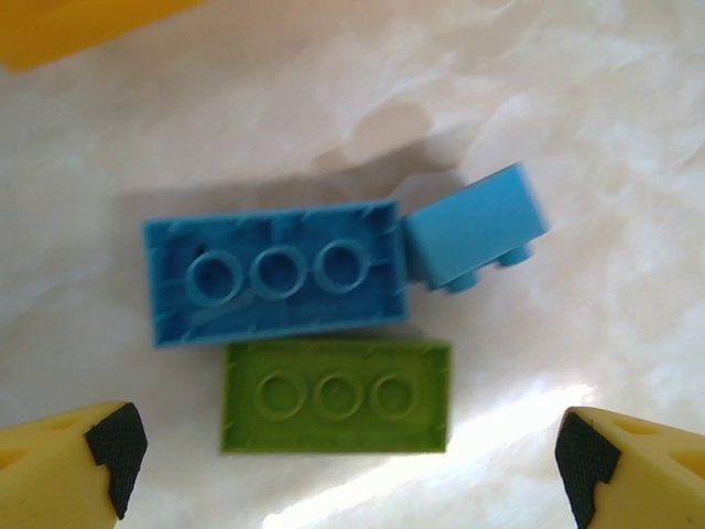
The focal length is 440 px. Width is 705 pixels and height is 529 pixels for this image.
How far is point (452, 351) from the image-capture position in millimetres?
124

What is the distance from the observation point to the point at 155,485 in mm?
126

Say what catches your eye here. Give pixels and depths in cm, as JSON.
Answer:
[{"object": "lime brick", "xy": [336, 395], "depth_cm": 12.3}]

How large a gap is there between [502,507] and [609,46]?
157 millimetres

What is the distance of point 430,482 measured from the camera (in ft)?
0.45

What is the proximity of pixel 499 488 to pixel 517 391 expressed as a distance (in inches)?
1.25

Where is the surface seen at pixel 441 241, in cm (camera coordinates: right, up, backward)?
(2.3, 0.6, -10.5)

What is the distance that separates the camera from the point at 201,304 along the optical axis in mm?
110

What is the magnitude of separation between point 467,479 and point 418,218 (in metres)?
0.09

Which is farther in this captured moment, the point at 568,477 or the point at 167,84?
the point at 167,84

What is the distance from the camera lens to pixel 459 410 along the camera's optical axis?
13.7 cm

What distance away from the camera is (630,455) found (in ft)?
0.23

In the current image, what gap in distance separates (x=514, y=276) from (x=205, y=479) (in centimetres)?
11.4

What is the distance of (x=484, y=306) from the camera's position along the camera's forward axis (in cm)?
13.8

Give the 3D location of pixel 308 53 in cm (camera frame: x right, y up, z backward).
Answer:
(-1.1, 6.6, -13.3)

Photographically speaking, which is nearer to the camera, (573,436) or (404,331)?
(573,436)

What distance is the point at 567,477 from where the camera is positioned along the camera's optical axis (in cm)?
9.0
